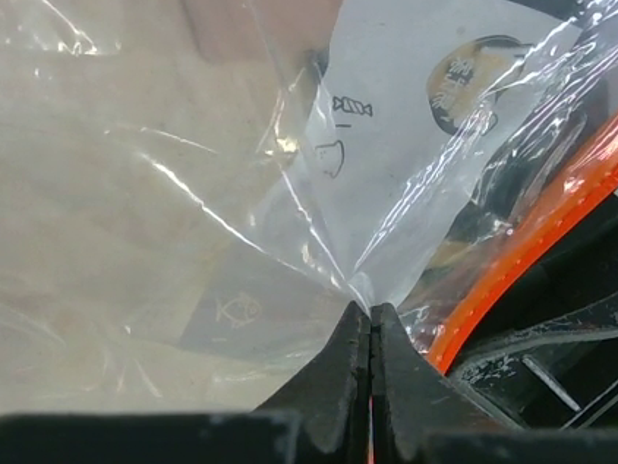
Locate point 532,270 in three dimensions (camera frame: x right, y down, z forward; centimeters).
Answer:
(9.3, 1.6, 23.0)

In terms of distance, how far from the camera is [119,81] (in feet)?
1.189

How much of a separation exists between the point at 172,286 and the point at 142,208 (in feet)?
0.165

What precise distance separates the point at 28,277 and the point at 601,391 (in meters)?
0.268

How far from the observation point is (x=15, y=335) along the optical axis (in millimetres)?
282

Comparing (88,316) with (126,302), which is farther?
(126,302)

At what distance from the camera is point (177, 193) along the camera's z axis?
372mm

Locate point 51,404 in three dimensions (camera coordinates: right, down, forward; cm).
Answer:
(-12.6, 8.5, 29.2)

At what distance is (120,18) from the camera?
0.372 m

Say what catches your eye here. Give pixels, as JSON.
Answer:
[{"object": "zipper", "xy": [596, 169]}]

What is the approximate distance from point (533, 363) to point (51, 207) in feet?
0.810

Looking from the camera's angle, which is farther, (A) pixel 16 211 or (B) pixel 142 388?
(B) pixel 142 388

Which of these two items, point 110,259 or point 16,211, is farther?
point 110,259

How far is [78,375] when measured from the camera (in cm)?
30.8

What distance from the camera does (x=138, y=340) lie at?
13.53 inches

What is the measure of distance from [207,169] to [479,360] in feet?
0.806

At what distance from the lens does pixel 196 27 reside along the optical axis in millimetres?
415

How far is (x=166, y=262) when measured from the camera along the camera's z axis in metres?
0.359
